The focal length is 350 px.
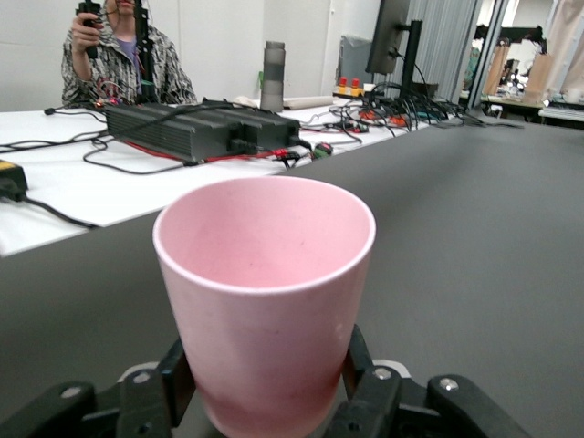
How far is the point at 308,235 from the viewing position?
0.470 feet

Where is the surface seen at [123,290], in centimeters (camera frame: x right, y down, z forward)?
(-12.3, 4.9, 25.2)

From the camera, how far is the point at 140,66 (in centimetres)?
100.1

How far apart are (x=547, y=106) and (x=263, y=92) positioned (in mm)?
2514

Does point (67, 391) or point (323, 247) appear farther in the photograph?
point (323, 247)

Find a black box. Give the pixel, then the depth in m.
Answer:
(196, 128), 0.543 m

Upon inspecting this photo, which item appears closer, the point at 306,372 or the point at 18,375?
the point at 306,372

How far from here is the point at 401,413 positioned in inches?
3.92

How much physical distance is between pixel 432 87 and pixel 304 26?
54.30 inches

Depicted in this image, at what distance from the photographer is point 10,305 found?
22.9 cm

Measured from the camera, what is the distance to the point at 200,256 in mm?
134

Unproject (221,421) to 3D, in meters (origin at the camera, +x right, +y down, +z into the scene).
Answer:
(-0.026, 0.069, 0.123)

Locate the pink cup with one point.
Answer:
[265, 302]

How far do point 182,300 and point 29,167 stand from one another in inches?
21.20

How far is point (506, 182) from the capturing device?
60.3 cm

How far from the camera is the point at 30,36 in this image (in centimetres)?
162.7

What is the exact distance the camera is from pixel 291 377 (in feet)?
0.330

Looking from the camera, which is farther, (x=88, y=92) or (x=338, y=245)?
(x=88, y=92)

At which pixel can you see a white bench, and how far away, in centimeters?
(92,182), 45.8 centimeters

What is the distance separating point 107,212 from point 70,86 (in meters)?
1.186

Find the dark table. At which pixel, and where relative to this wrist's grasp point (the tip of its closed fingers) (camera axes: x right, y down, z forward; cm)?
[474,237], offset (20.6, -4.6, 21.9)
